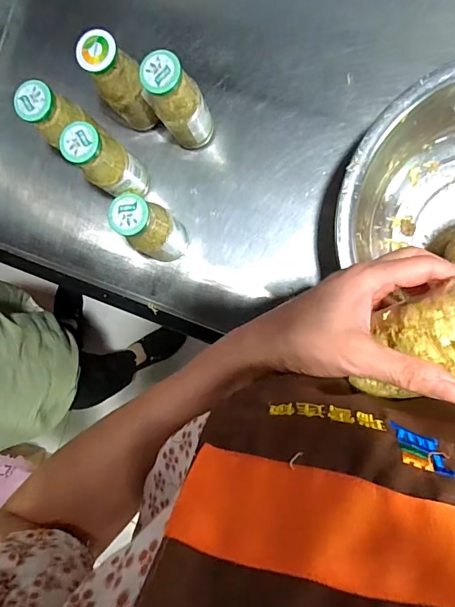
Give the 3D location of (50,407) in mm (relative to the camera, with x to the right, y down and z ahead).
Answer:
(-340, 199, 815)

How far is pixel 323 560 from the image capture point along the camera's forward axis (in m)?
0.135

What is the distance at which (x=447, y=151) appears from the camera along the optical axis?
1.899ft

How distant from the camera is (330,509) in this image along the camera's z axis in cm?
14.9

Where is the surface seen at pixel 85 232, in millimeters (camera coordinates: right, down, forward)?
(-229, -114, 685)

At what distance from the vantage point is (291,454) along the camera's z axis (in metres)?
0.166

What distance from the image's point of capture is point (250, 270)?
650 millimetres

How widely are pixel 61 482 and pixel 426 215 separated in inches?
21.98

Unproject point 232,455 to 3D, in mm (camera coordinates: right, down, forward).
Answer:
(2, 59, 167)

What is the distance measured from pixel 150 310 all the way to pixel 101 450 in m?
0.355

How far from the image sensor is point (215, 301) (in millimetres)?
658

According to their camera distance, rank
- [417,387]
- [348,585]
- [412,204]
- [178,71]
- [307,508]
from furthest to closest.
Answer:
1. [412,204]
2. [178,71]
3. [417,387]
4. [307,508]
5. [348,585]

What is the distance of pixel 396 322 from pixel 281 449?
14.3 centimetres

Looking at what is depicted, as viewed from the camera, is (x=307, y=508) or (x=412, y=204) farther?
(x=412, y=204)

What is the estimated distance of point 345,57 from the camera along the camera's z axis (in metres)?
0.615

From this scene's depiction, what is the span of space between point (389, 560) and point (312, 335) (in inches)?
5.46

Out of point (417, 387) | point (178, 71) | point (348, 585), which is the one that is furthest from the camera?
point (178, 71)

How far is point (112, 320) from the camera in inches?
60.24

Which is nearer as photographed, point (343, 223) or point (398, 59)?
point (343, 223)

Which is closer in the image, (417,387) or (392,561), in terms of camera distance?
(392,561)

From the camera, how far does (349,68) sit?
0.612 metres

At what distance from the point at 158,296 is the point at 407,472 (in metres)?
0.534

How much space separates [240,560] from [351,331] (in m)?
0.153
